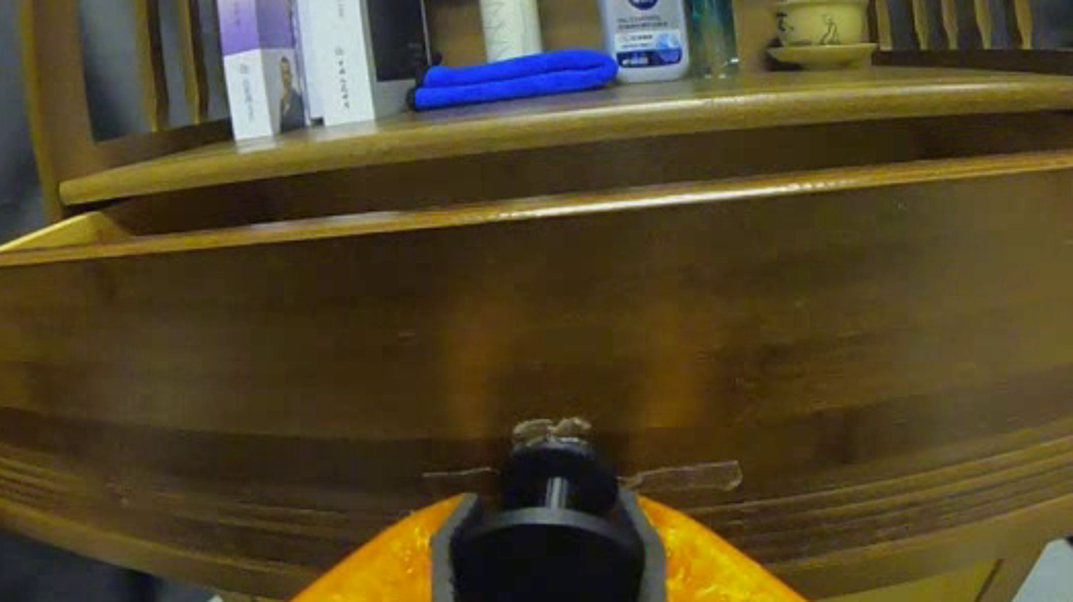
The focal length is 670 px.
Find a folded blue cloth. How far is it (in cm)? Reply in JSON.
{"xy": [516, 77], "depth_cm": 43.4}
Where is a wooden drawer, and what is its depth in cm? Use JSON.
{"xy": [630, 337], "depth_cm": 13.6}
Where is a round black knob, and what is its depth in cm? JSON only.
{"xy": [549, 553], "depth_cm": 10.9}
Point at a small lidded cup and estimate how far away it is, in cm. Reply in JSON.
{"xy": [825, 19], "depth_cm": 45.8}
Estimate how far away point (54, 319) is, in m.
0.145
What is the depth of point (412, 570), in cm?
10.8
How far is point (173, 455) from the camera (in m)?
0.156
